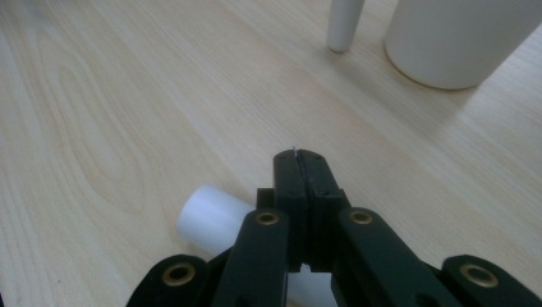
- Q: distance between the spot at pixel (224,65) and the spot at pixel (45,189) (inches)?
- Close to 4.8 in.
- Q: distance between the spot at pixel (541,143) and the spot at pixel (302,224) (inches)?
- Close to 6.5 in.
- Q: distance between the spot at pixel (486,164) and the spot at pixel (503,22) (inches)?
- Close to 2.8 in.
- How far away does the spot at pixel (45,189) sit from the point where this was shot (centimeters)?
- Maybe 14.2 cm.
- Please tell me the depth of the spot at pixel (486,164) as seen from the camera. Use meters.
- Somewhere near 0.149 m.
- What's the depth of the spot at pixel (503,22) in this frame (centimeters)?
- Estimated at 12.9 cm.
